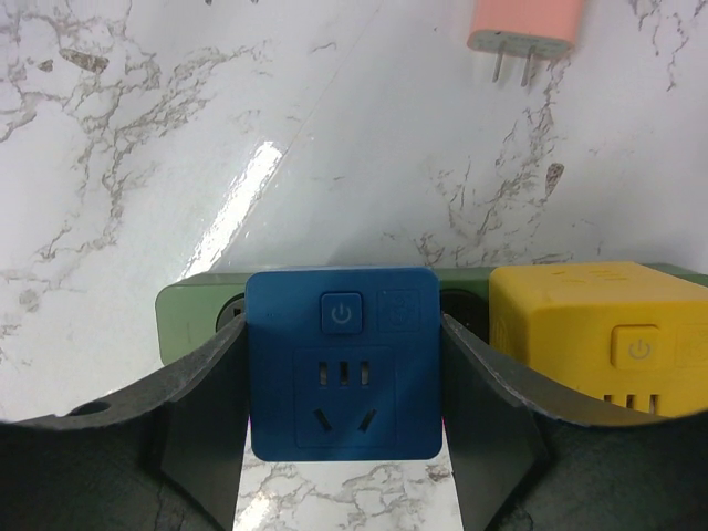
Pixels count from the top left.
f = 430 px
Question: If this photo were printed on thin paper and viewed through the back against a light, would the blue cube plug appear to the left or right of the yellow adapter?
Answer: Right

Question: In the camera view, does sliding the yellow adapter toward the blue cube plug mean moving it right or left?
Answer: Left

